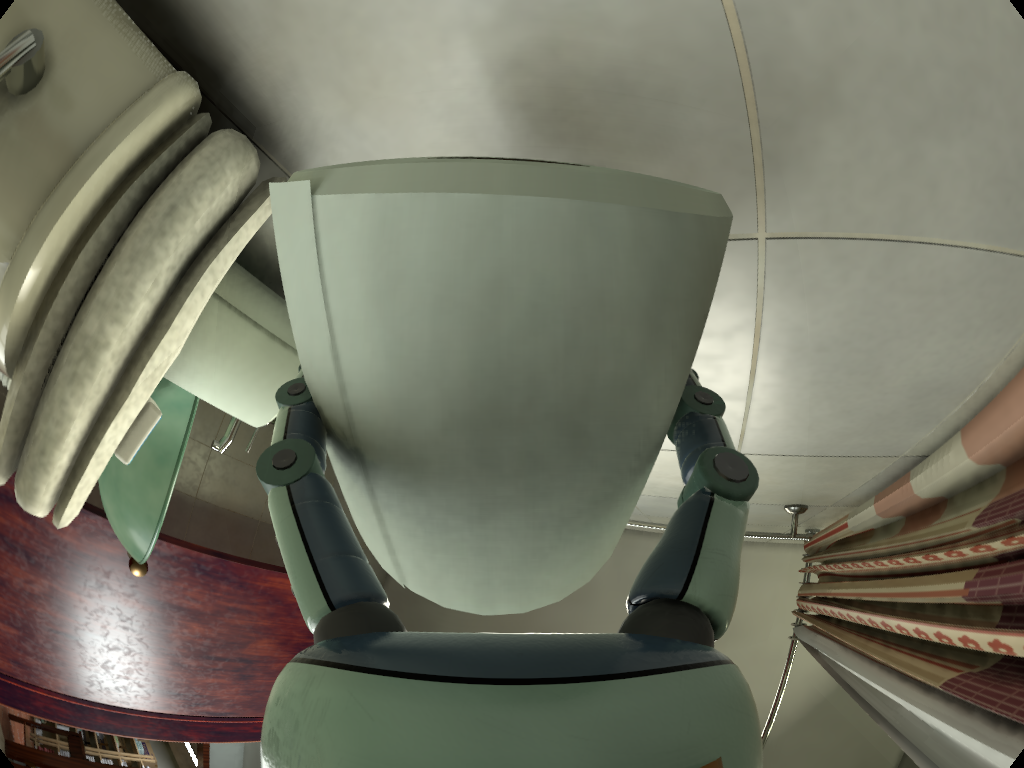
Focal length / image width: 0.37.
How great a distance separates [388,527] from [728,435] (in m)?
0.073

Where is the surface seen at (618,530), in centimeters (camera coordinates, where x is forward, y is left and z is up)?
(8.7, -2.7, -3.6)

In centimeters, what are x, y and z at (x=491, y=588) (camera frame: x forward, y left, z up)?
(7.7, 0.5, -4.6)

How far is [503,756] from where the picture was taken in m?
0.018

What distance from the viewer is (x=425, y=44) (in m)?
0.097

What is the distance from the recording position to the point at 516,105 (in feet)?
0.387

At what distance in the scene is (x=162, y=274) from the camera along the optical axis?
0.105 meters

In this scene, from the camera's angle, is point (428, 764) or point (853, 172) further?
point (853, 172)

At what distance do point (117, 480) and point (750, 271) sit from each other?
0.870m

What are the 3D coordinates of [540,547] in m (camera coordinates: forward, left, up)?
(0.068, -0.005, -0.031)

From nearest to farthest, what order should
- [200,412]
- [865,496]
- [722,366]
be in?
[722,366], [865,496], [200,412]

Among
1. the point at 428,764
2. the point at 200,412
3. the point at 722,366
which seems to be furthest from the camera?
the point at 200,412

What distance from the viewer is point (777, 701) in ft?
1.914

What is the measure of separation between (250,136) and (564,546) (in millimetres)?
243

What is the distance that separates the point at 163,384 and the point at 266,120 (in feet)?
2.167

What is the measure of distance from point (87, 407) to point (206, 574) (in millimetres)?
1100

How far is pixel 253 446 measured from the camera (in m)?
1.369

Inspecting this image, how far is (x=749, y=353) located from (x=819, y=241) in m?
0.105

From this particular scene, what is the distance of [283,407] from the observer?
0.069 m

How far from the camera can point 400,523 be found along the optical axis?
2.72 inches

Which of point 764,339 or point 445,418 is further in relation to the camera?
point 764,339

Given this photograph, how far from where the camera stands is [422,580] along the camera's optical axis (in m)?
0.082

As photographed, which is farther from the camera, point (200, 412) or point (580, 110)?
point (200, 412)
